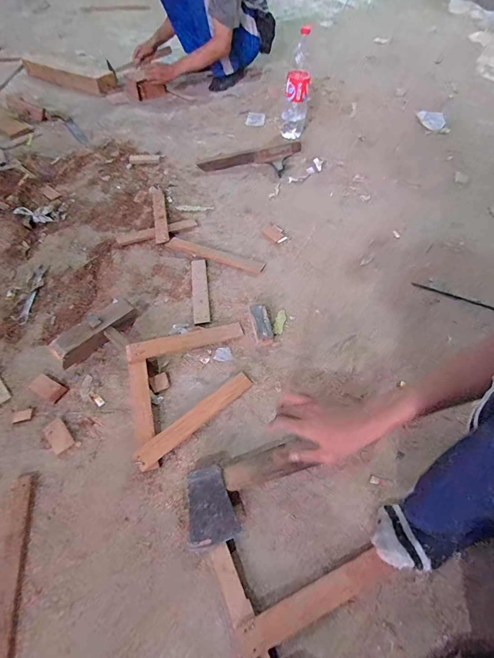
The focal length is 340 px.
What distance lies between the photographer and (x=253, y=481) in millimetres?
544

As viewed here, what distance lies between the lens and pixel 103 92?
1.526 metres

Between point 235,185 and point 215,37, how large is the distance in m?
0.800

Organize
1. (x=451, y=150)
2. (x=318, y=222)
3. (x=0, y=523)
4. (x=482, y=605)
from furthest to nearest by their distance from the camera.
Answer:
(x=451, y=150)
(x=318, y=222)
(x=0, y=523)
(x=482, y=605)

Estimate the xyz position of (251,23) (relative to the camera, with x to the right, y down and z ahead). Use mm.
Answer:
(21, -1326, 1459)

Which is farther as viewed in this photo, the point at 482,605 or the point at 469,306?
the point at 469,306

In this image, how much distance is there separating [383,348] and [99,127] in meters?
1.354

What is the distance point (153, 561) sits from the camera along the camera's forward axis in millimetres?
497

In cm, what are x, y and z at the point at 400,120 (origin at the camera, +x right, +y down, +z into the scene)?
(62.9, -85.6, 137.6)

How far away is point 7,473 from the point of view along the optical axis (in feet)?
1.912

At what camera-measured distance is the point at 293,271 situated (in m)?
0.867

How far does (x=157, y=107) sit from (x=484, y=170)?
1.271 metres

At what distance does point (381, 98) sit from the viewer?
142.2cm

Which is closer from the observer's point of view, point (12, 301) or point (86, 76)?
point (12, 301)

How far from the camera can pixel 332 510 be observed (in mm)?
531

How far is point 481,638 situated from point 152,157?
4.579 ft

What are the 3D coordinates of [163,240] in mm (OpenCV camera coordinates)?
(-228, -241, 917)

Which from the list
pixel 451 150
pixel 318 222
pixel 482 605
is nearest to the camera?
pixel 482 605

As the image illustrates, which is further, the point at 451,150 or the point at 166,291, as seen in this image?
the point at 451,150

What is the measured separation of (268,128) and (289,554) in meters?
1.404

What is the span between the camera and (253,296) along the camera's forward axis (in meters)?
0.818

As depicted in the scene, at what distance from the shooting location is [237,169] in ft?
3.669

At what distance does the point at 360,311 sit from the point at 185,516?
1.805 ft
